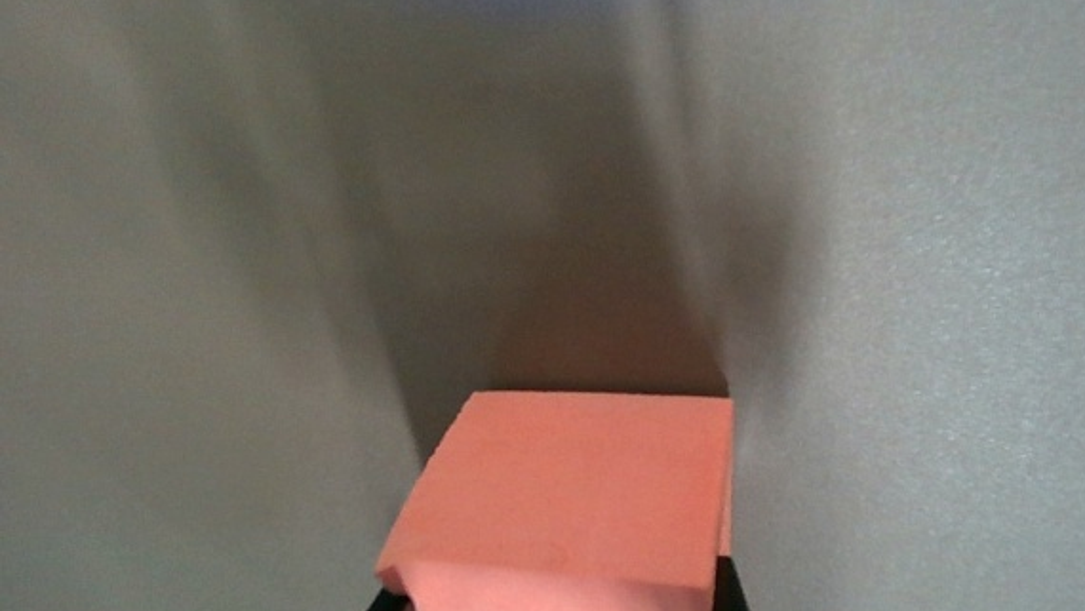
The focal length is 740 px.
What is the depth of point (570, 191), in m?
0.16
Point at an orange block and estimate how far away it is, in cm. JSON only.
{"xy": [560, 532], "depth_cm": 13.0}
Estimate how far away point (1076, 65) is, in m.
0.13
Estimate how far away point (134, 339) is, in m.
0.19
